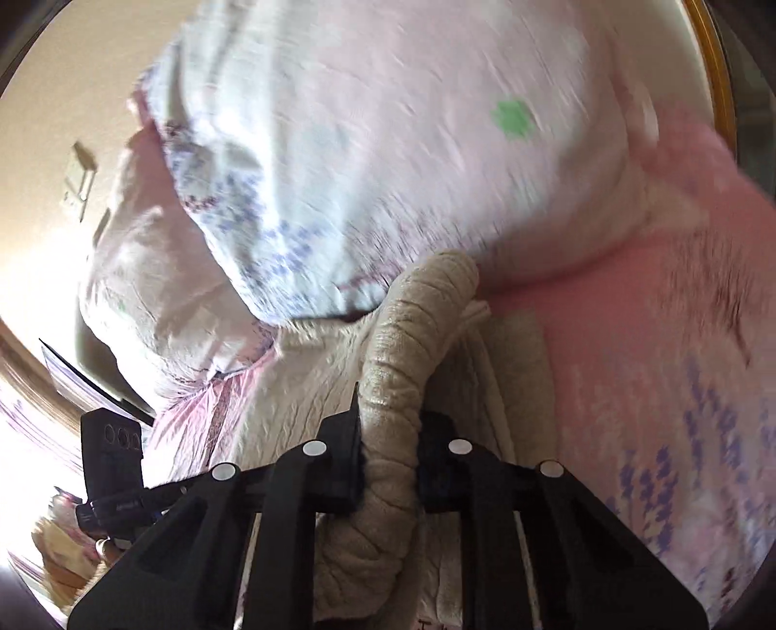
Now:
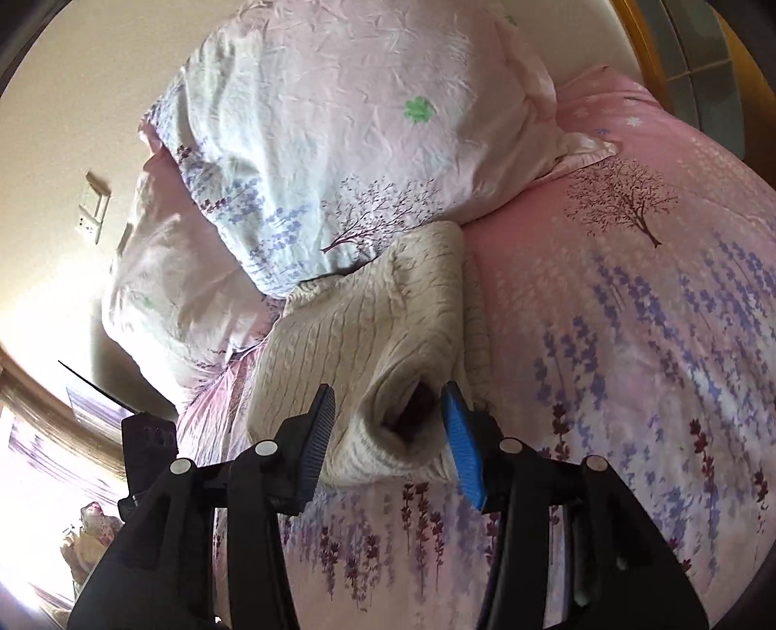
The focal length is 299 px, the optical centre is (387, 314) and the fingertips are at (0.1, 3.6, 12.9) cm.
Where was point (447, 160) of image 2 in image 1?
[539, 201]
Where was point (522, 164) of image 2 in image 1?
[615, 220]
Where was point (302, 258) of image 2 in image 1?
[309, 290]
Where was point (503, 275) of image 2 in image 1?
[581, 373]
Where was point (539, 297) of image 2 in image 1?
[623, 415]
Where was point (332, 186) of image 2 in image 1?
[365, 205]
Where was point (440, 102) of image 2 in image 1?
[544, 116]
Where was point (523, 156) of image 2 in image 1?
[618, 209]
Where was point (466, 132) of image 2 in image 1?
[570, 166]
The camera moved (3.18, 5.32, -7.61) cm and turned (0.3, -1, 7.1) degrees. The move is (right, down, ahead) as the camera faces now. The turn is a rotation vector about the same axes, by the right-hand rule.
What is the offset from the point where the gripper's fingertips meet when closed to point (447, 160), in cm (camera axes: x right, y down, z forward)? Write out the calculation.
In image 1: (539, 201)
Lens distortion: too large to triangulate
Depth: about 22.5 cm
Right of the camera: about 5.1 cm
Down from the camera: about -13.0 cm
Offset = (right, down, depth) - fingertips = (5.1, -13.0, 22.5) - (0.1, 3.6, 12.9) = (5.0, -16.6, 9.6) cm
Between the fingers? no
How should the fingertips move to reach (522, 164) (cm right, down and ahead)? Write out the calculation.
In image 1: (615, 220)
Lens distortion: too large to triangulate
Depth: about 23.6 cm
Right of the camera: about 12.8 cm
Down from the camera: about -14.2 cm
Offset = (right, down, depth) - fingertips = (12.8, -14.2, 23.6) - (0.1, 3.6, 12.9) = (12.7, -17.8, 10.7) cm
Between the fingers? no
